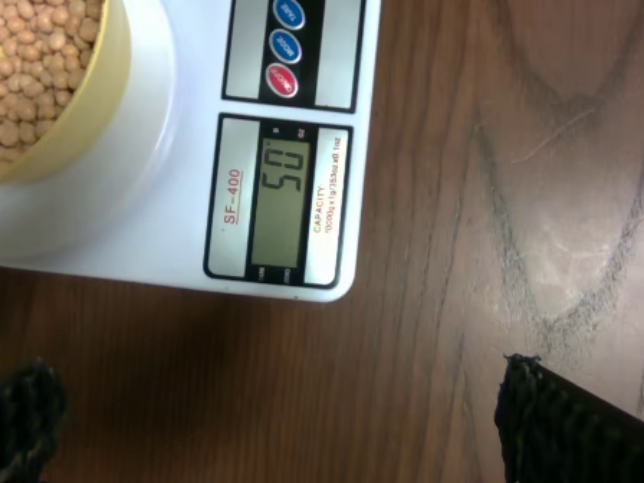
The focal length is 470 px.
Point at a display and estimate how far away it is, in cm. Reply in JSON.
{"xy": [286, 154], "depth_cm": 19.7}
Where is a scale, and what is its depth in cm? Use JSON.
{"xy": [206, 203], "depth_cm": 19.5}
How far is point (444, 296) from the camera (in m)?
0.20
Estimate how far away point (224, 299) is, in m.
0.21
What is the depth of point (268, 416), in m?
0.21
